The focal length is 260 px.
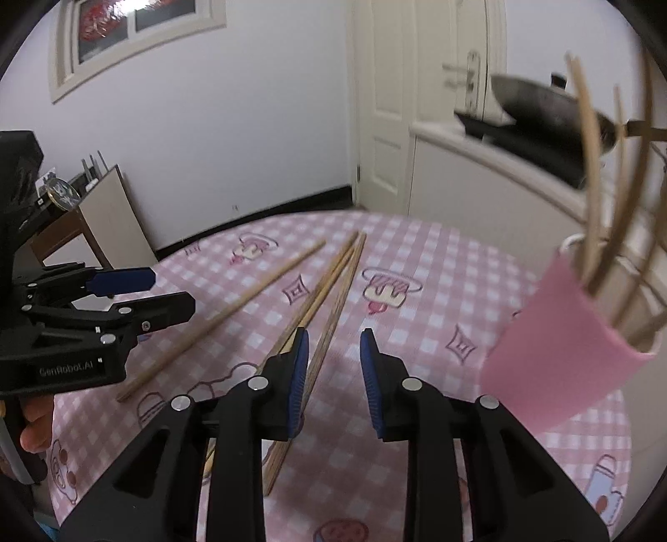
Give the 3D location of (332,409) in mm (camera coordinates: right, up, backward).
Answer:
(0, -85, -143)

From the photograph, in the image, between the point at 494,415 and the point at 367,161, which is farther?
the point at 367,161

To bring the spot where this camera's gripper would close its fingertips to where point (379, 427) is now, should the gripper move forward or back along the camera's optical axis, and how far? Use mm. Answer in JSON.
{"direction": "back", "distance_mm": 60}

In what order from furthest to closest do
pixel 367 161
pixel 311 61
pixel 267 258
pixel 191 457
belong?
pixel 367 161
pixel 311 61
pixel 267 258
pixel 191 457

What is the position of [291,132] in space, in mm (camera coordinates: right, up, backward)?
(-231, 792, -1300)

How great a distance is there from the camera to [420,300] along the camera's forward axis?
20.2 cm

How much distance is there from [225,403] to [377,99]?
141.9cm

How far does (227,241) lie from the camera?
0.282 m

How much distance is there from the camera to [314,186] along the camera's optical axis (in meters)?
1.594

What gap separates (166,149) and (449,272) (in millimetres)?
1417

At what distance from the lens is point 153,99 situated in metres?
0.827

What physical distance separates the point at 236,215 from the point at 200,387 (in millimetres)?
1471

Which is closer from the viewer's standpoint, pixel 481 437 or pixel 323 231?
pixel 481 437

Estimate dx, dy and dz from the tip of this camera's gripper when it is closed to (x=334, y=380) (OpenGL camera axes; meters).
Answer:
(0.001, -0.035, -0.029)

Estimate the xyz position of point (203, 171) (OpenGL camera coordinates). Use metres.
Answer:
(-0.704, 0.548, -1.212)

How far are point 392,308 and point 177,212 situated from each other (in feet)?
4.827

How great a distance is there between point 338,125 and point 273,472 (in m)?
1.621

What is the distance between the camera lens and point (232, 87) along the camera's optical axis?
994 millimetres

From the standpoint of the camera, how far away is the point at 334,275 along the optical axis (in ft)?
0.752

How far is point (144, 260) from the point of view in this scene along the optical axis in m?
1.058

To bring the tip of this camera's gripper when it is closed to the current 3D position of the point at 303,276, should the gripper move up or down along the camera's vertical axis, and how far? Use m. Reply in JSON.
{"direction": "up", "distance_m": 0.032}

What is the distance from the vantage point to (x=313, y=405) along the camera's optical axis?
14.6 cm

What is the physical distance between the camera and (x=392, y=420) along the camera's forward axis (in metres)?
0.067

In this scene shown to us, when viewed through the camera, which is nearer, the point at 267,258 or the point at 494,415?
the point at 494,415

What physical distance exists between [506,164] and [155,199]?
5.007ft

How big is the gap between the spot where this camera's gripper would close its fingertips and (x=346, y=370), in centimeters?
4.5

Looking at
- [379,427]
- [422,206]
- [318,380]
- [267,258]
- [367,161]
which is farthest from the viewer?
[367,161]
